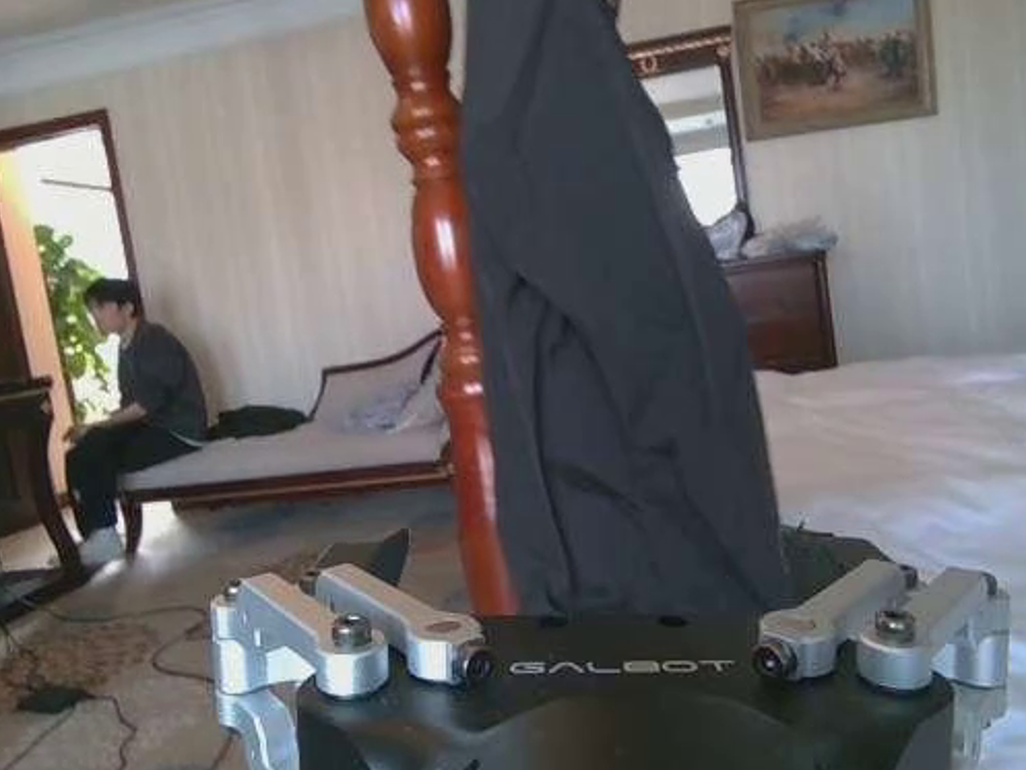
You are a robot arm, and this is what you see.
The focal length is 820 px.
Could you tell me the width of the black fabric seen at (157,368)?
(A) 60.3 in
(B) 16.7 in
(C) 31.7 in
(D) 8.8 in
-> B
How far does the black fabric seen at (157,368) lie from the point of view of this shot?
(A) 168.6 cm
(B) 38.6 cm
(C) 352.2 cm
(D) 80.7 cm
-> C
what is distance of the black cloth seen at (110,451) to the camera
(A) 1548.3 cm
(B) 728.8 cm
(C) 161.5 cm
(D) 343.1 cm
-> D
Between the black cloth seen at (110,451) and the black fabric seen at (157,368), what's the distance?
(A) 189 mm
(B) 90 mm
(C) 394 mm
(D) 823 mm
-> C
